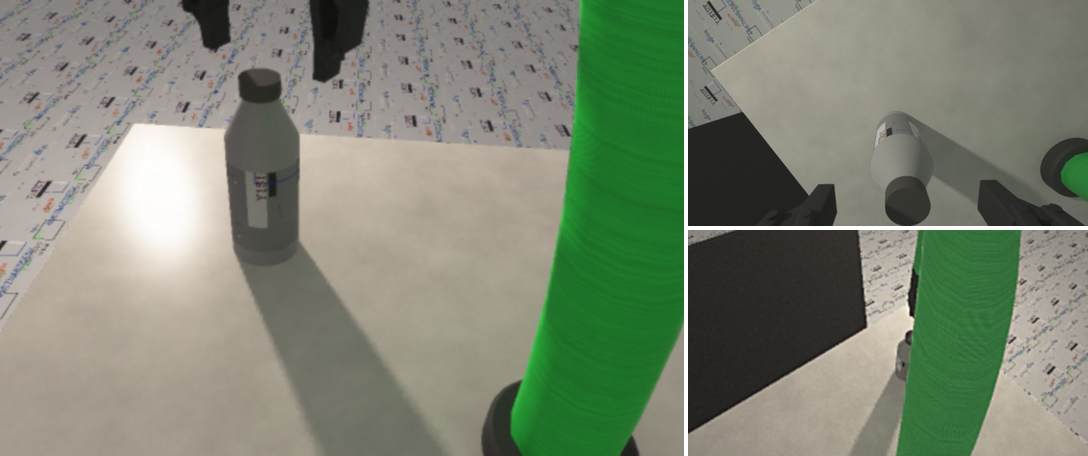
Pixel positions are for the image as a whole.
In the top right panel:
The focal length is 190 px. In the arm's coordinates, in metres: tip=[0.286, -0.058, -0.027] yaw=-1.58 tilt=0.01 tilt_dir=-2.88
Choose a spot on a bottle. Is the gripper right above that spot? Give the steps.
Bottle: pixel (902, 168)
Where the gripper would land: (905, 189)
Gap right in the image ≈ 0.000 m
Gap up in the image ≈ 0.001 m
Image right, in the arm's axes = (cos(yaw), sin(yaw)) = (cos(-1.58), sin(-1.58)) = (-0.009, -1.000)
Image up, in the arm's axes = (-sin(yaw), cos(yaw)) = (1.000, -0.009)
Move = gap right * image right + gap up * image up = 0.000 * (-0.009, -1.000) + 0.001 * (1.000, -0.009) = (0.001, 0.000) m
Goal = tip + move = (0.286, -0.058) + (0.001, 0.000) = (0.287, -0.058) m
Length of the move = sqrt(0.001^2 + 0.000^2) = 0.001 m
Lined up (within 0.02 m)? 0.001 < 0.02, so yes
